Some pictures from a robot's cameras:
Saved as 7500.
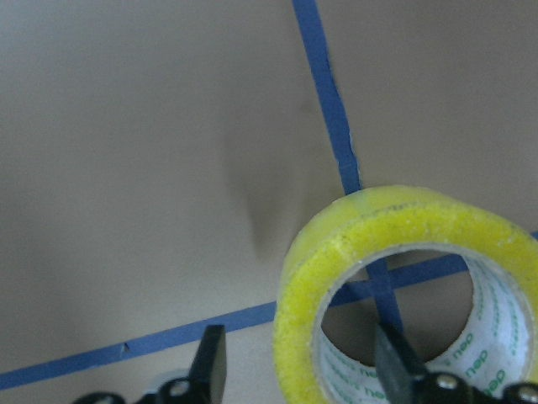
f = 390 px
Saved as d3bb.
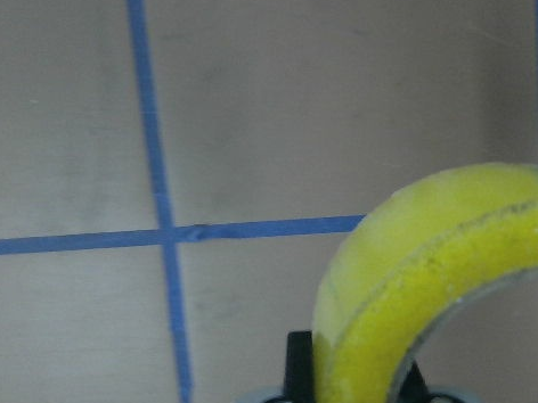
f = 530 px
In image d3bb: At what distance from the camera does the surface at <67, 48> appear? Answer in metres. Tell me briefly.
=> Roughly 0.321 meters.
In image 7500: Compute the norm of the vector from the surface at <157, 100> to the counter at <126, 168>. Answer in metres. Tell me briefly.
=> It's about 0.037 meters.
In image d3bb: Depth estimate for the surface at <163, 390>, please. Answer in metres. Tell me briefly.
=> Maybe 0.361 meters.
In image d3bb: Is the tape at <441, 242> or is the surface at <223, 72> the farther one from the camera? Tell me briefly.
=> Probably the surface at <223, 72>.
